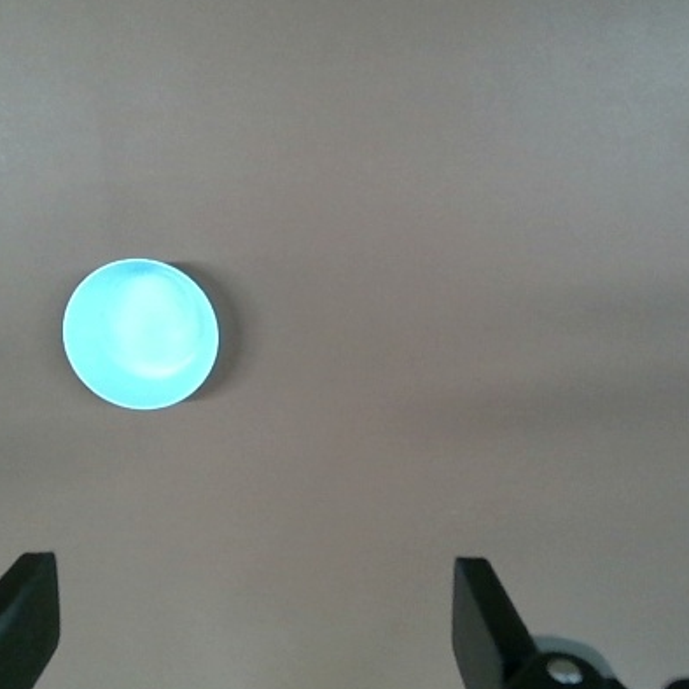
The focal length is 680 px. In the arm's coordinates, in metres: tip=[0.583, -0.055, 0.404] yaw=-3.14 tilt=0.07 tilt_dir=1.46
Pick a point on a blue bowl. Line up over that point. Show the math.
Blue bowl: at (140, 336)
Going straight down, the gripper lands at: (292, 310)
Gap right in the picture ≈ -0.127 m
Gap up in the picture ≈ -0.021 m
Picture right, in the arm's axes = (cos(yaw), sin(yaw)) = (cos(-3.14), sin(-3.14)) = (-1.000, -0.002)
Picture up, in the arm's axes = (-sin(yaw), cos(yaw)) = (0.002, -1.000)
Move = gap right × picture right + gap up × picture up = -0.127 × (-1.000, -0.002) + (-0.021) × (0.002, -1.000) = (0.127, 0.021) m
Goal = tip + move = (0.583, -0.055) + (0.127, 0.021) = (0.710, -0.034) m
Distance to move = √(0.127² + 0.021²) = 0.129 m
Lined up already (within 0.02 m)? 0.129 ≥ 0.02, so no
